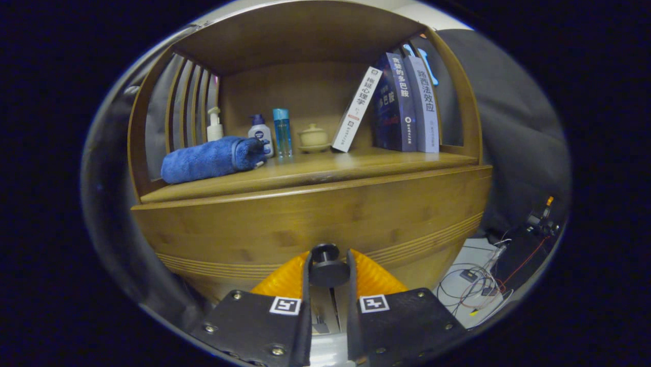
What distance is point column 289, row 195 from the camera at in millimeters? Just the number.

145

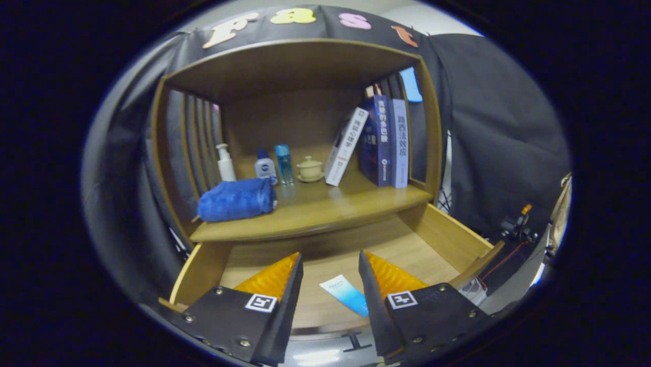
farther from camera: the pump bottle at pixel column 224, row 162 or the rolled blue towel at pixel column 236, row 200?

pump bottle

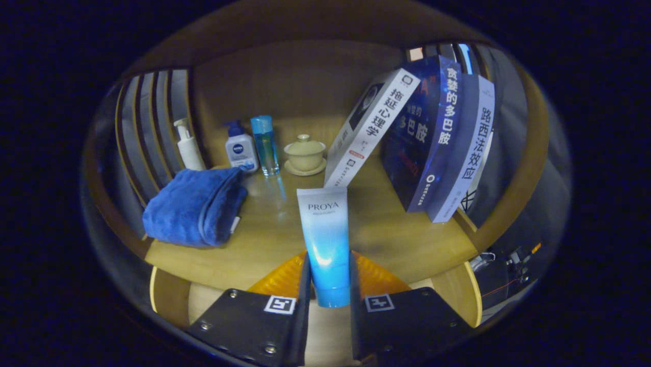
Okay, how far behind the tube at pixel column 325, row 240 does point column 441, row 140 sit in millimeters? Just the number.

42

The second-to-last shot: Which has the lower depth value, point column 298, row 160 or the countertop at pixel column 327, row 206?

countertop at pixel column 327, row 206

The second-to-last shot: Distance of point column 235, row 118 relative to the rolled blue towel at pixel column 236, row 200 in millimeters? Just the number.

384

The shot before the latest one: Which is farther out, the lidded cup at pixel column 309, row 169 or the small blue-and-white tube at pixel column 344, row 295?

lidded cup

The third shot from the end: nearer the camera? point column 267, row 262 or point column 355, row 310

point column 355, row 310

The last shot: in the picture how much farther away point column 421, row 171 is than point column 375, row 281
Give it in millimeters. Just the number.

111

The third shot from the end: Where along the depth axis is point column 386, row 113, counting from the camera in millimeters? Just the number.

332

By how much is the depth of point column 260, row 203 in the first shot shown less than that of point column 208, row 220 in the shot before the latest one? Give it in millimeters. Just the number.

142

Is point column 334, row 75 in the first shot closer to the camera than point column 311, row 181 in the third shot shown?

no

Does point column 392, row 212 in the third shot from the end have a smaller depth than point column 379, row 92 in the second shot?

yes

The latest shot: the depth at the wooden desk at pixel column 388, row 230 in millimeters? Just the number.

206

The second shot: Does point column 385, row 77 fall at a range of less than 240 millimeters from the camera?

no

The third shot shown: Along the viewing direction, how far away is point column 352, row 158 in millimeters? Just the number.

236

